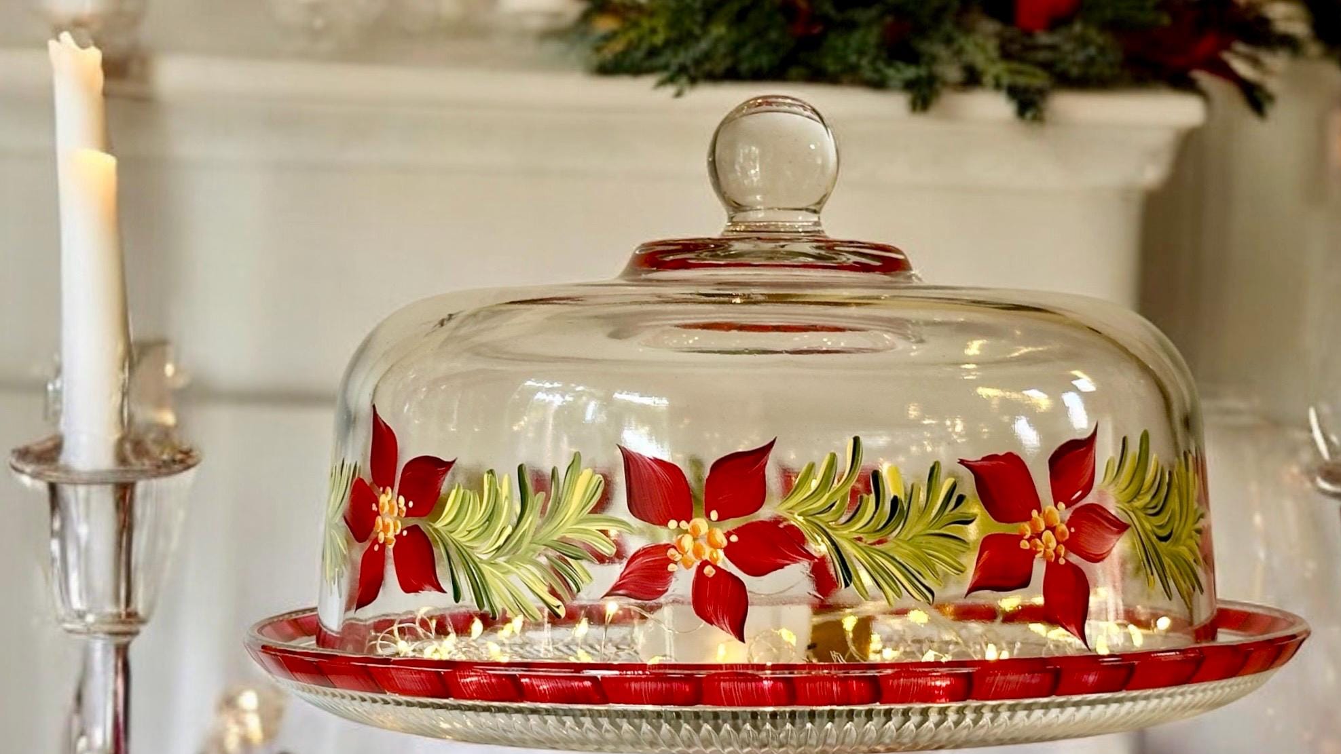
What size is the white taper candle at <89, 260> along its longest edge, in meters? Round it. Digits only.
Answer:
0.15
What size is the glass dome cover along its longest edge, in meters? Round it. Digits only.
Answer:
0.26
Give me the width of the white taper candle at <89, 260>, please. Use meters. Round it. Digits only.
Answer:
0.02
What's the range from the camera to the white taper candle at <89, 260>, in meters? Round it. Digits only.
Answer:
1.11
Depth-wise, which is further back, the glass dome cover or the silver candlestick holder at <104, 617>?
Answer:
silver candlestick holder
